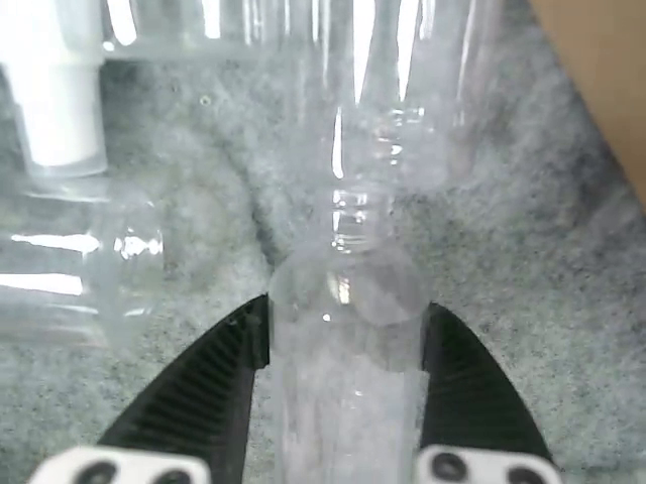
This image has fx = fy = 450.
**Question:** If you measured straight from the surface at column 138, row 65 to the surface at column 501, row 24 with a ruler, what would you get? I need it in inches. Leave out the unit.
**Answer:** 3.6

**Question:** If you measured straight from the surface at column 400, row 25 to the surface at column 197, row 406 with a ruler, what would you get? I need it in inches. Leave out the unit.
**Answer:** 3.7

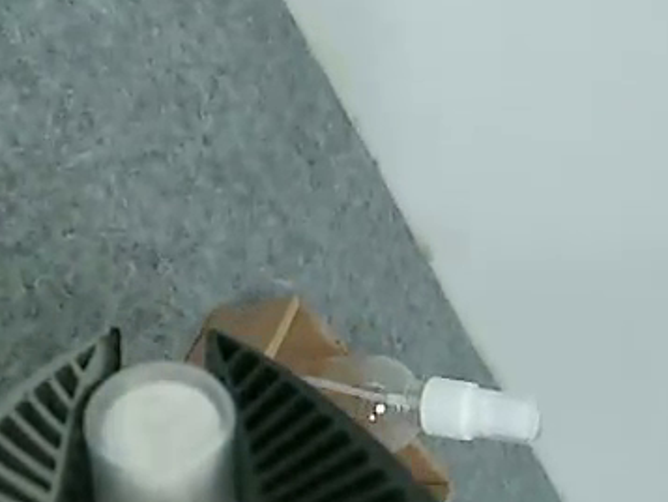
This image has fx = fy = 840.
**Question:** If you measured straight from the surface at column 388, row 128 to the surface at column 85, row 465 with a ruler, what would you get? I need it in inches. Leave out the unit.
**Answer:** 15.8

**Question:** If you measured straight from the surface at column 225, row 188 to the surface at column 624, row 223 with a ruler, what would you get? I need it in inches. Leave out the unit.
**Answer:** 9.2

